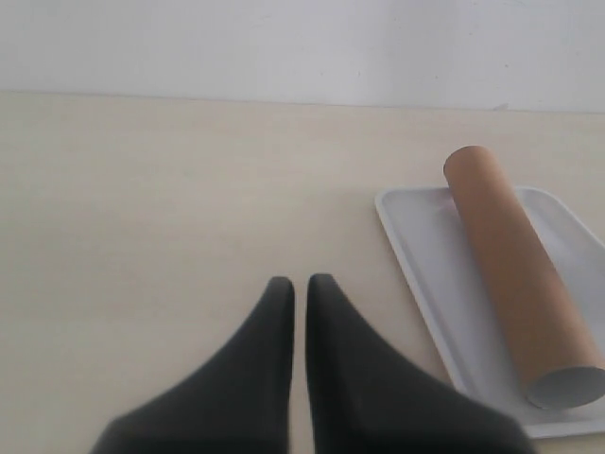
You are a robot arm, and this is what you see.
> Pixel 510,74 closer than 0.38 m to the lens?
no
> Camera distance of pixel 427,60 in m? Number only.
0.652
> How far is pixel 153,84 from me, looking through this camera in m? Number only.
0.644
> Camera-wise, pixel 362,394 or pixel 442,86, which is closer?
pixel 362,394
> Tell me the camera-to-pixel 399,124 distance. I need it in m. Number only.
0.641
